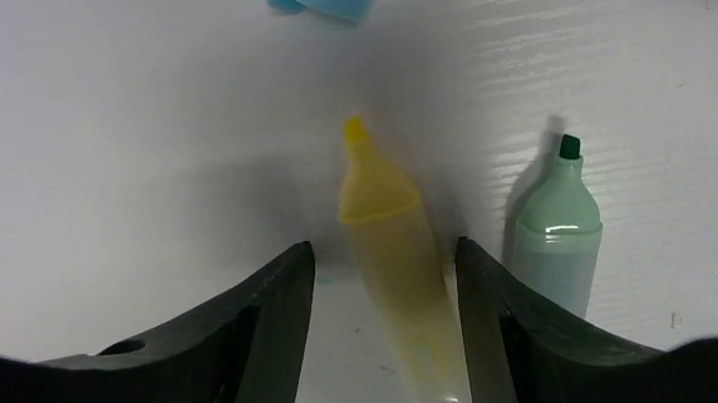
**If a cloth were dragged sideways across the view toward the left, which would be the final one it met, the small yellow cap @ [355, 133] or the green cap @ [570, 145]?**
the small yellow cap

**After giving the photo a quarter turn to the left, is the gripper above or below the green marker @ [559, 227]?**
below

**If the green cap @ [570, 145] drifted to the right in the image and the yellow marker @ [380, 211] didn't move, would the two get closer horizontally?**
no

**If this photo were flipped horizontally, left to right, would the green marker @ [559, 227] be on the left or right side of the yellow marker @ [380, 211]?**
left

